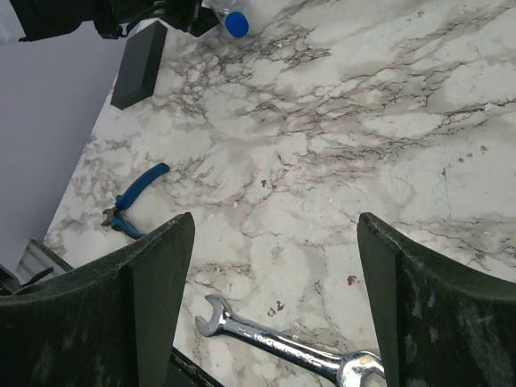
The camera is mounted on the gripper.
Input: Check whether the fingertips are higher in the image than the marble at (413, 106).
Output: no
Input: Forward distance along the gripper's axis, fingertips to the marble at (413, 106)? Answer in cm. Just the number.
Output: 18.0
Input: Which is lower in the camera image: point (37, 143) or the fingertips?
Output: the fingertips
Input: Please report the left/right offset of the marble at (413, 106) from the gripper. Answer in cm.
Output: right: 12.5
